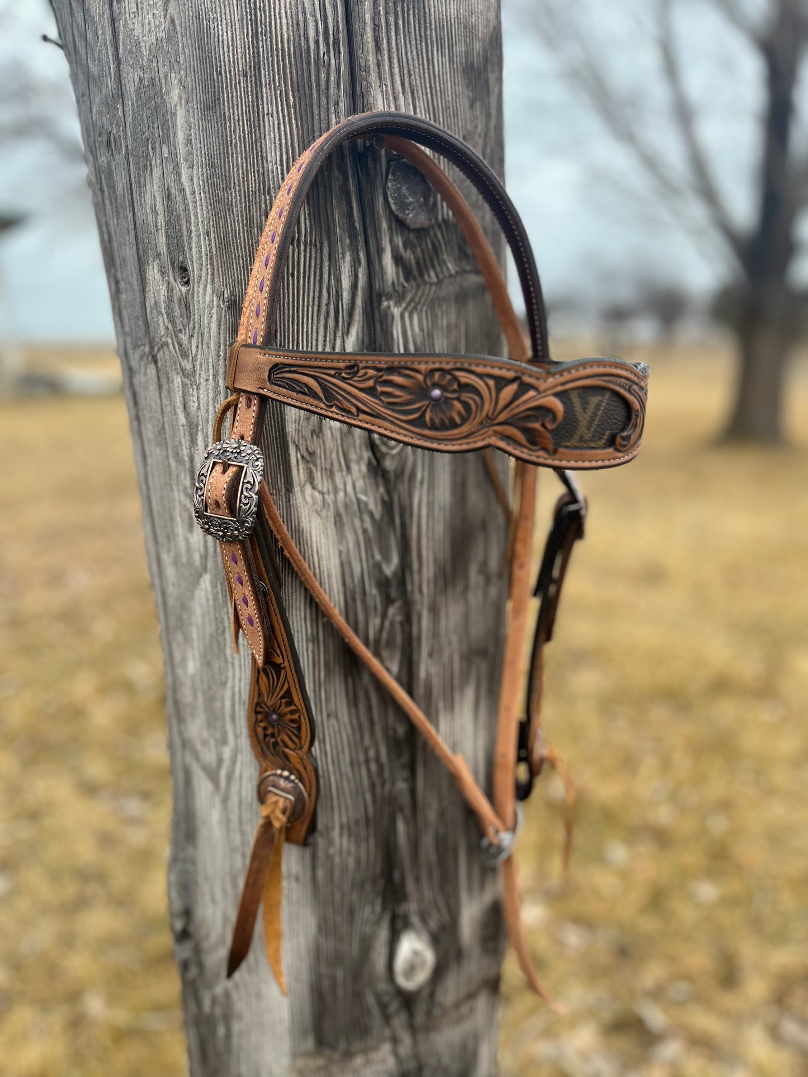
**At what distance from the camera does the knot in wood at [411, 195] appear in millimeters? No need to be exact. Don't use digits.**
Five hundred ninety-nine millimetres

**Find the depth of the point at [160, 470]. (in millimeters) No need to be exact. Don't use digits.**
Six hundred fifty-two millimetres

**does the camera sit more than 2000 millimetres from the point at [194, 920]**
No

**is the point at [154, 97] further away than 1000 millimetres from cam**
No

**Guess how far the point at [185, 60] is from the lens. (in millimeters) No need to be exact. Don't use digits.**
Five hundred forty-eight millimetres

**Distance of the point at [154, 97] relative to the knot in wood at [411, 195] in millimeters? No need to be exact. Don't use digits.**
One hundred eighty-one millimetres

